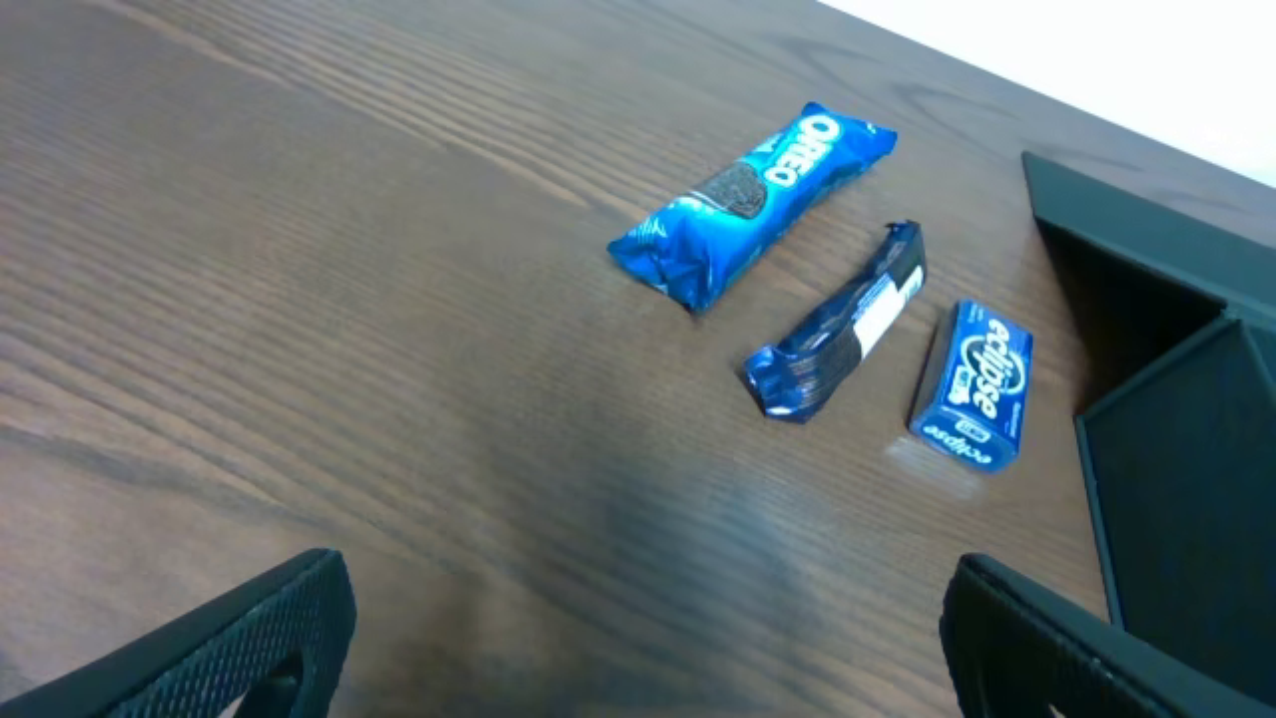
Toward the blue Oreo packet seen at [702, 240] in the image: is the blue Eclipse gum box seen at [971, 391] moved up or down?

Up

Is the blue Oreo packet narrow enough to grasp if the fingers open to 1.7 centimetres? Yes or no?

No

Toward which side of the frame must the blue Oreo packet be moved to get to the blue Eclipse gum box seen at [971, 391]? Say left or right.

Right

